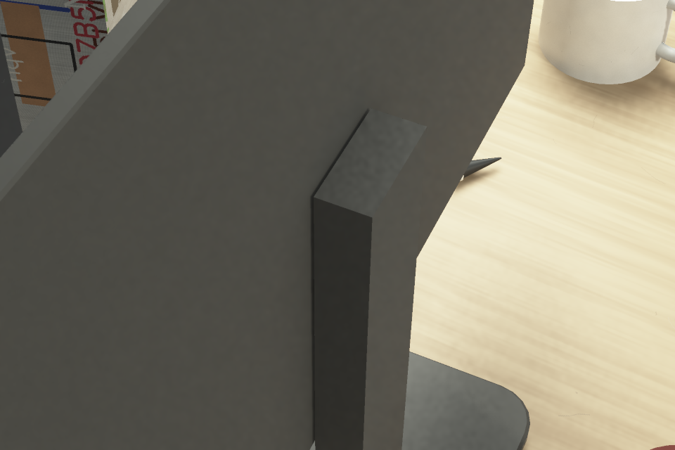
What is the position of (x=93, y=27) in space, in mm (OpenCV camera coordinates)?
(-114, -92, 657)

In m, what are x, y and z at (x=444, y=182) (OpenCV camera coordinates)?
(0.058, -0.023, 0.762)

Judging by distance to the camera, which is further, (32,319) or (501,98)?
(501,98)

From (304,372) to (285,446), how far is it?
0.124 ft

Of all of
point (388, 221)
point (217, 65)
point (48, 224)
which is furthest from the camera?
point (388, 221)

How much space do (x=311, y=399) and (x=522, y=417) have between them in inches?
7.61

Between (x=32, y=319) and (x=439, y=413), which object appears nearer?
(x=32, y=319)

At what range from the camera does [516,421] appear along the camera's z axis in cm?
80.1

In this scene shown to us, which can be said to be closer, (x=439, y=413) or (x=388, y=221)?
(x=388, y=221)

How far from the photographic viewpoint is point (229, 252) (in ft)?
1.591

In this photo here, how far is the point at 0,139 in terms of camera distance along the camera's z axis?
2.065 meters

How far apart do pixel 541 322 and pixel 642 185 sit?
0.139 meters

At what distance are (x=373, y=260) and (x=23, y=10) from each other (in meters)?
0.217

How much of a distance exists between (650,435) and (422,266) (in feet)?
0.583

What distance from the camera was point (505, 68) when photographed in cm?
81.5

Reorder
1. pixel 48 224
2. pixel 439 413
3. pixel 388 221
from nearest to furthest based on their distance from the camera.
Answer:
1. pixel 48 224
2. pixel 388 221
3. pixel 439 413

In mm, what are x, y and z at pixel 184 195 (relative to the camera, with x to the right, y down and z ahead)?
(-47, -9, 431)

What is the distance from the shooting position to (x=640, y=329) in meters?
0.858

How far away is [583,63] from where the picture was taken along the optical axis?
0.994 m

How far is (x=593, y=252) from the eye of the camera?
0.899 metres

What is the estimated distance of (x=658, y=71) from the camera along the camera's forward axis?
1013 mm

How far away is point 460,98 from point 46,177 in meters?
0.414

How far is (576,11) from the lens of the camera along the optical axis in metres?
0.967
